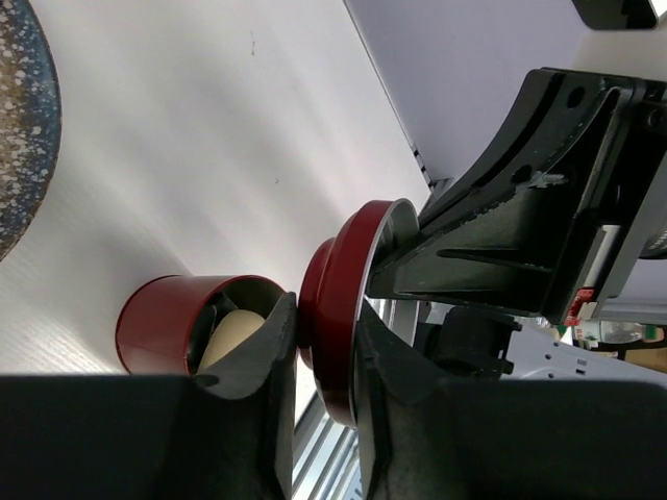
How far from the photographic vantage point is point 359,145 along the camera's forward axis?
0.498 m

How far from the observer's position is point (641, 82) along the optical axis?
0.459 feet

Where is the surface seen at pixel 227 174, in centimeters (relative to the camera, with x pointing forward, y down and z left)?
(35.6, -7.0, 9.4)

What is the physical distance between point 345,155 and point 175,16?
8.74 inches

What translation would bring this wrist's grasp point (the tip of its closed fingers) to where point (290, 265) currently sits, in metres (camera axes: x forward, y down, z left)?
(0.257, -0.008, 0.043)

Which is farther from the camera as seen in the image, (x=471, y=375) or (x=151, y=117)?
(x=471, y=375)

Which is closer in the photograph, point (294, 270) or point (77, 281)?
point (77, 281)

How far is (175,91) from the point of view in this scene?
1.057 ft

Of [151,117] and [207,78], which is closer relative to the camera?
[151,117]

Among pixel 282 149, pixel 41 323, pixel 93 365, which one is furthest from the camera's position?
pixel 282 149

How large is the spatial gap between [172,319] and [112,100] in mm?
168

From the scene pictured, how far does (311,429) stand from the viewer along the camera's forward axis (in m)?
0.417

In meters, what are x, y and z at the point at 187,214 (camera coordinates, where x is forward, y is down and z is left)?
(0.325, -0.032, 0.119)

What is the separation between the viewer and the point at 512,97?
0.550 meters

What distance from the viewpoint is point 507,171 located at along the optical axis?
0.169 meters

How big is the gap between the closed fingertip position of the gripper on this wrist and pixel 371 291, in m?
0.039

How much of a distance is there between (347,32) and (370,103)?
8.7cm

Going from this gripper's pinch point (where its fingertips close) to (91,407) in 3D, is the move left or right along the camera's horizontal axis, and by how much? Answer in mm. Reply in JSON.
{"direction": "left", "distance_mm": 18}

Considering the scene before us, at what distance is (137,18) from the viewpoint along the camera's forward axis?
0.301m

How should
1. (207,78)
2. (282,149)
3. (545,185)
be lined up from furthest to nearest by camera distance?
(282,149)
(207,78)
(545,185)

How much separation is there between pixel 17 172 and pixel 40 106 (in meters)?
0.042

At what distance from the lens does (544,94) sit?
0.549 feet

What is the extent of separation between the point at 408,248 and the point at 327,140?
30.8 centimetres

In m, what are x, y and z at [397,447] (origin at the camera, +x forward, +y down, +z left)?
(0.055, 0.026, -0.008)

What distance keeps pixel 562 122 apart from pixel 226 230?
0.270 meters

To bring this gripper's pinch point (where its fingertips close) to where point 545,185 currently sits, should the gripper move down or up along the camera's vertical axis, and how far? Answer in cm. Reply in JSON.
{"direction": "up", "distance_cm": 4.6}

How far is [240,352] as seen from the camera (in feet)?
0.304
